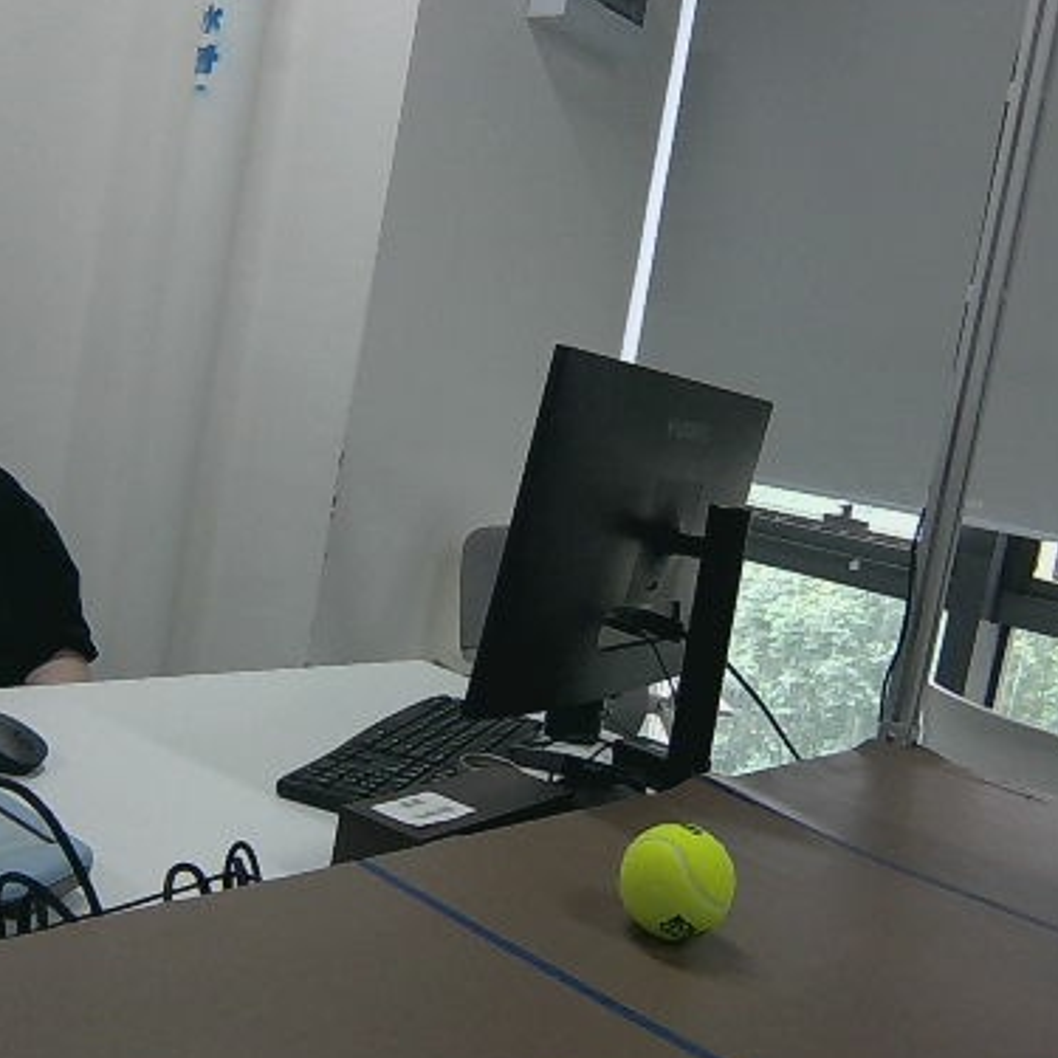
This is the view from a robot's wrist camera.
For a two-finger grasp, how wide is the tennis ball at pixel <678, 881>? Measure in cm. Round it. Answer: Approximately 7 centimetres.
